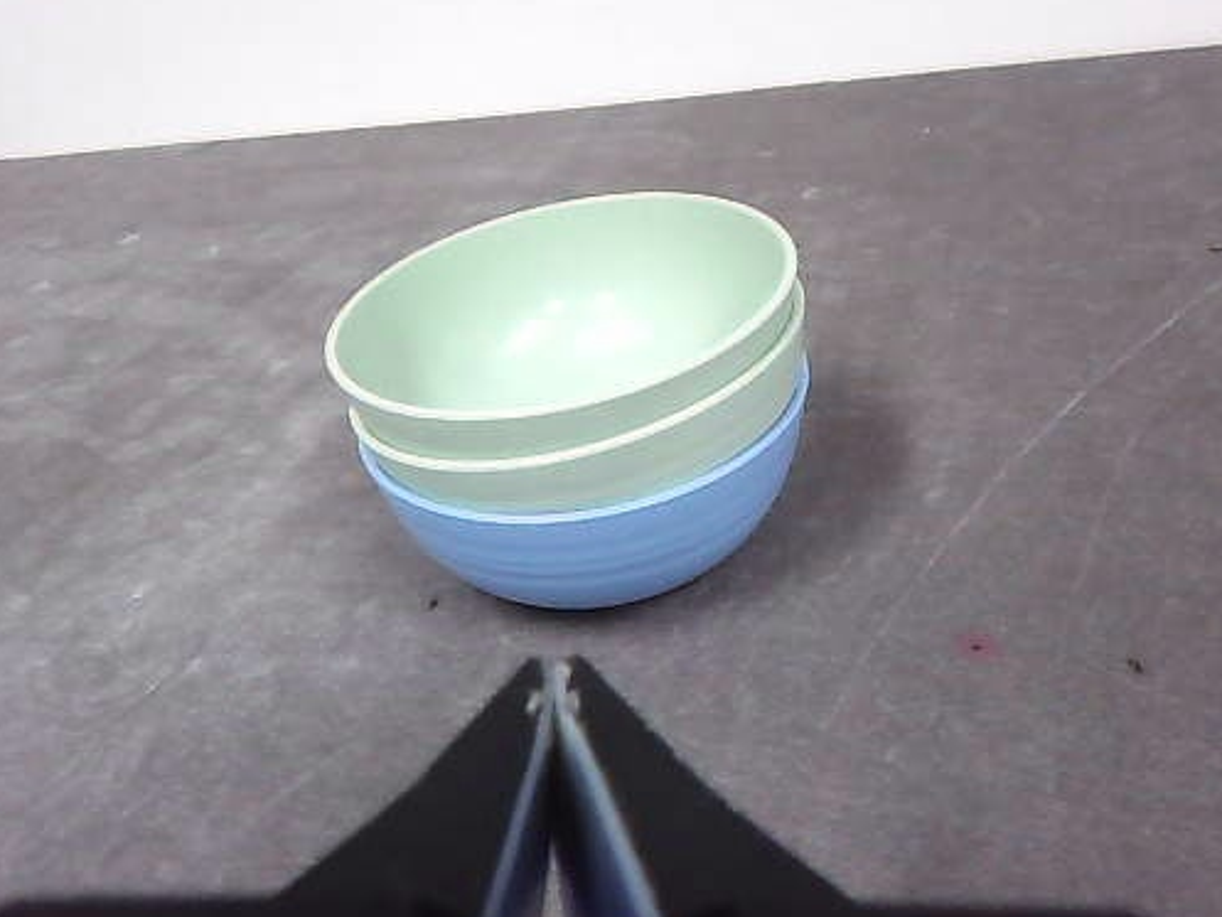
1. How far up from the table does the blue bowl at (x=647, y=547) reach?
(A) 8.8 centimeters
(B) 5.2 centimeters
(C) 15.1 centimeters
(B) 5.2 centimeters
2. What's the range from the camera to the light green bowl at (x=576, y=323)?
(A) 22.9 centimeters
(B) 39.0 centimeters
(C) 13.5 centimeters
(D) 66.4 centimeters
(B) 39.0 centimeters
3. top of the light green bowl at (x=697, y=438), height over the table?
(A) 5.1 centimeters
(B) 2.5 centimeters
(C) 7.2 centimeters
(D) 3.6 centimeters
(C) 7.2 centimeters
